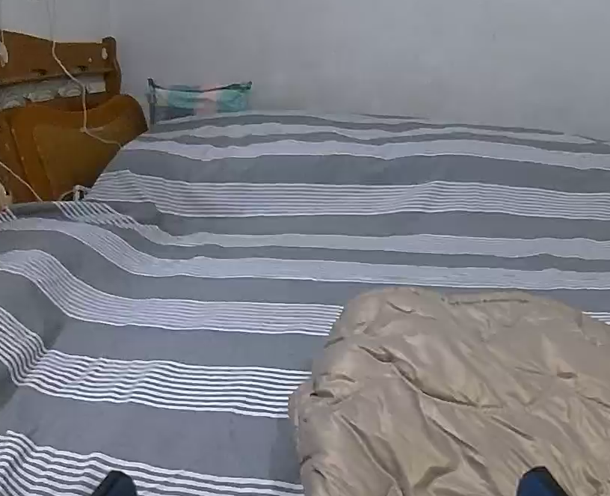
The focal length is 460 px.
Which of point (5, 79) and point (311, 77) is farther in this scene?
point (311, 77)

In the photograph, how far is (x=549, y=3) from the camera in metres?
1.503

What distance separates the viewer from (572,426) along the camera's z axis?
0.758 feet

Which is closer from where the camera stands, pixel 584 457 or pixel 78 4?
pixel 584 457

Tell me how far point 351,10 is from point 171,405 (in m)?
1.611

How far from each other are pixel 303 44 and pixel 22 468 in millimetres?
1639

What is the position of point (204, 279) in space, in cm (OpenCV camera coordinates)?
(-17.0, 5.0, 77.1)

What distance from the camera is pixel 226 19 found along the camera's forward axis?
1.629m

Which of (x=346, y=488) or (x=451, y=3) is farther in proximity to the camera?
(x=451, y=3)

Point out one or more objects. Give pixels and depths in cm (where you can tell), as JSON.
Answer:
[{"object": "small striped cushion", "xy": [197, 99], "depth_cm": 162.8}, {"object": "shiny beige quilted jacket", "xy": [549, 444]}]

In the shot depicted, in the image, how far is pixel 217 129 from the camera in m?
1.354

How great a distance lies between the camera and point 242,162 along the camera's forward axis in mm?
1155

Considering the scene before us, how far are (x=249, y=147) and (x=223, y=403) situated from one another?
87.2 cm

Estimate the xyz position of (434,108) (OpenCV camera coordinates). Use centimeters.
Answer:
(47.6, -54.4, 165.0)

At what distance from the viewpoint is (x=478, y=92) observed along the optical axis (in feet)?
5.326

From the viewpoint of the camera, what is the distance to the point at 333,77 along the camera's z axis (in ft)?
5.411

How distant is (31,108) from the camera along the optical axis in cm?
116.8

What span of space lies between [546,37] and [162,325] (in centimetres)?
177.4
